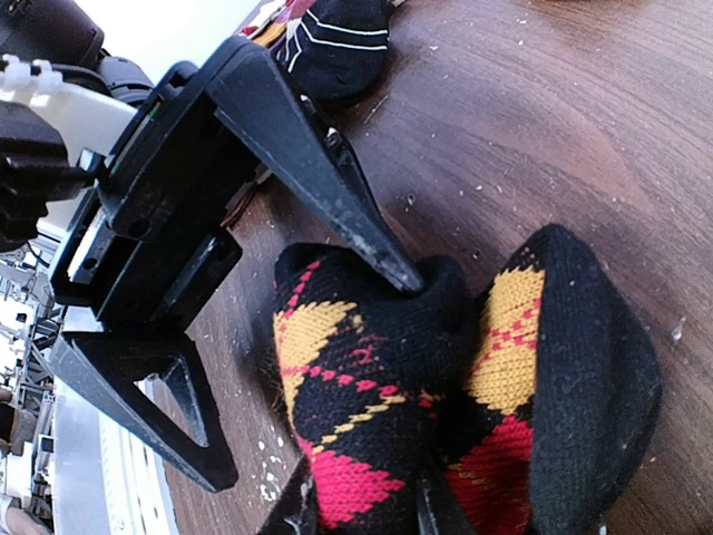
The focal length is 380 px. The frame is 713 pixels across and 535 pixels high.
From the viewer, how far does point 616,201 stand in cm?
9.1

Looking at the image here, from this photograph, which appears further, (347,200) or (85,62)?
(85,62)

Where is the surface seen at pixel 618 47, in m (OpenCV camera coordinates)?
(0.095, -0.080, 0.101)

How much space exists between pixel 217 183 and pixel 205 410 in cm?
8.5

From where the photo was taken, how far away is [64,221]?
4.28 inches

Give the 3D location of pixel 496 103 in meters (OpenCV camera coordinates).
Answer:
(0.052, -0.062, 0.131)

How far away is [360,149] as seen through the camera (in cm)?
17.3

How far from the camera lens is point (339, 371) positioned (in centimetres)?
7.6

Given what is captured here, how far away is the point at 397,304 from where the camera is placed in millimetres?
82

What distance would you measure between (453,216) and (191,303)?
112 mm

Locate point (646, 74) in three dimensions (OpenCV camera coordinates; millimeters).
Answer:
(97, -65, 92)

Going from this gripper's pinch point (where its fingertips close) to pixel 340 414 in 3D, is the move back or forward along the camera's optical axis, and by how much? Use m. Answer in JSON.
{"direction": "back", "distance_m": 0.020}

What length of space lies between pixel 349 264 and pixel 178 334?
0.107 meters

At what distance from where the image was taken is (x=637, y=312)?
0.259 ft

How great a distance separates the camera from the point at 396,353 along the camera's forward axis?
75 mm

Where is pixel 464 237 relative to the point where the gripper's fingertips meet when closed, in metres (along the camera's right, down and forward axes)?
(0.032, -0.064, 0.030)

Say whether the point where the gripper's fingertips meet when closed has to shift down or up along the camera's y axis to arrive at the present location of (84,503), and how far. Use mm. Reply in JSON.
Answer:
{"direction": "down", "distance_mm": 217}

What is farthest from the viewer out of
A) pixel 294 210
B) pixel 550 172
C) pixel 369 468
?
pixel 294 210

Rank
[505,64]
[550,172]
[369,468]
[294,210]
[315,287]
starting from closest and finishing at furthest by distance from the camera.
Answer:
[369,468]
[315,287]
[550,172]
[505,64]
[294,210]

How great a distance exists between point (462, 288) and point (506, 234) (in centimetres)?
3.2

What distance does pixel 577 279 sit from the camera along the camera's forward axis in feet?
0.197

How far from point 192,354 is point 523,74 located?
0.180 metres

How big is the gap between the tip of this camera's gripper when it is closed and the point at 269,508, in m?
0.074

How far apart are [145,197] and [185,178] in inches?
0.56

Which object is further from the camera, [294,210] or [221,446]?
[294,210]

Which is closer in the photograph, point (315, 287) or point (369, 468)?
point (369, 468)

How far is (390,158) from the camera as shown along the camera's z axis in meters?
0.157
